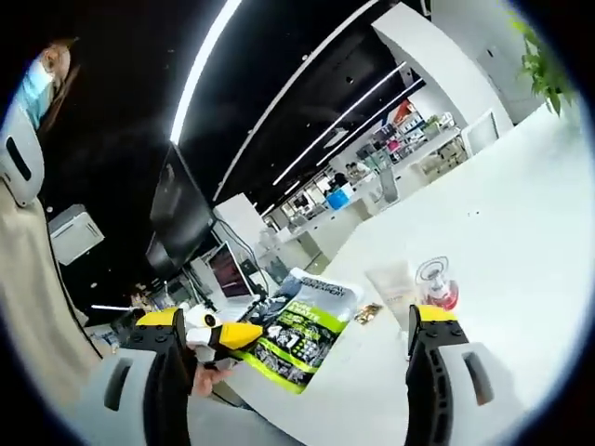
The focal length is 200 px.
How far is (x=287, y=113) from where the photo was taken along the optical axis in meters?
3.16

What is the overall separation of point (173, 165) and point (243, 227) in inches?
161.39

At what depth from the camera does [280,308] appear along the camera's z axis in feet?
0.65

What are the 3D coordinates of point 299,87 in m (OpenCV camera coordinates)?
(0.065, -2.178, 2.625)

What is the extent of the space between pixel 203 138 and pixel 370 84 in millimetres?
3682

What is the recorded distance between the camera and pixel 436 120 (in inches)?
122.16

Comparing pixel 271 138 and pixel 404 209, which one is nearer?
pixel 404 209

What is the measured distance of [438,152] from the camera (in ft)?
9.65

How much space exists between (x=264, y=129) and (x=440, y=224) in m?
3.36

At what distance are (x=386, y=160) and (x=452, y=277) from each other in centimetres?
488.2

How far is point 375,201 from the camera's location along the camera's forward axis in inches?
114.19

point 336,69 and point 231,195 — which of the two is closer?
point 336,69

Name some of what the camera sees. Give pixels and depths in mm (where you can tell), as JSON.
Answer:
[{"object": "green-and-black pouch", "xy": [316, 311], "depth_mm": 183}, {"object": "white tube", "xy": [395, 283], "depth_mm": 192}, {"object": "person", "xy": [28, 84]}, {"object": "monitor", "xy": [181, 210], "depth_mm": 645}, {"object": "white table", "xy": [522, 242]}]

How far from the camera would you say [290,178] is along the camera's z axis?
211.69 inches

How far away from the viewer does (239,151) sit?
337.0cm

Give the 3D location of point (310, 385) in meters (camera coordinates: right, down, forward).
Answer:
(0.030, 0.325, 0.290)

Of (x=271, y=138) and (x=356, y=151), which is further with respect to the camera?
(x=356, y=151)

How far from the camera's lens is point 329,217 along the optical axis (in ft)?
9.57
